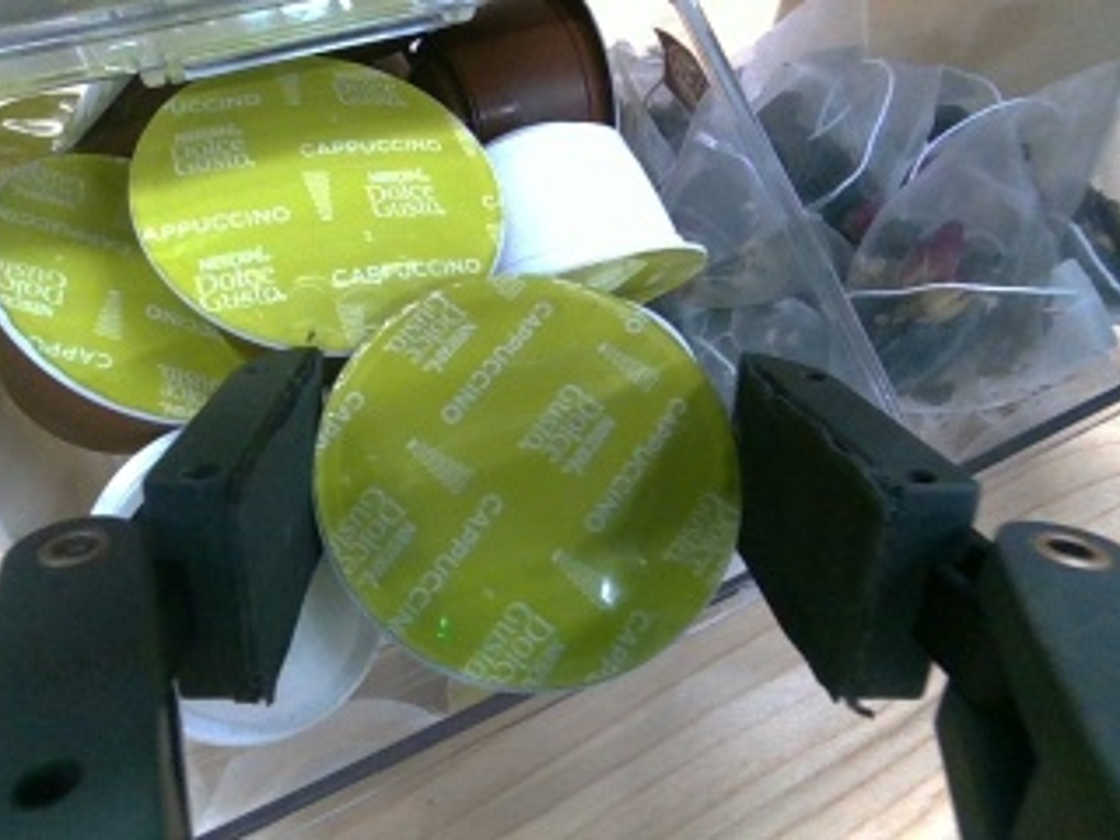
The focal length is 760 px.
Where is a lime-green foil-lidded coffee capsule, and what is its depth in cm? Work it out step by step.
Pixel: (526, 505)
Edge pixels: (316, 483), (736, 483)
Size in pixels = 736 - 316 = 420 px
Real size ≈ 4.8 cm
Distance from the camera = focal length * real size / size in pixels = 760 * 4.8 / 420 = 8.7 cm
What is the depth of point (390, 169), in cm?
11.2
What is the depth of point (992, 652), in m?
0.064
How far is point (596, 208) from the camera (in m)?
0.125
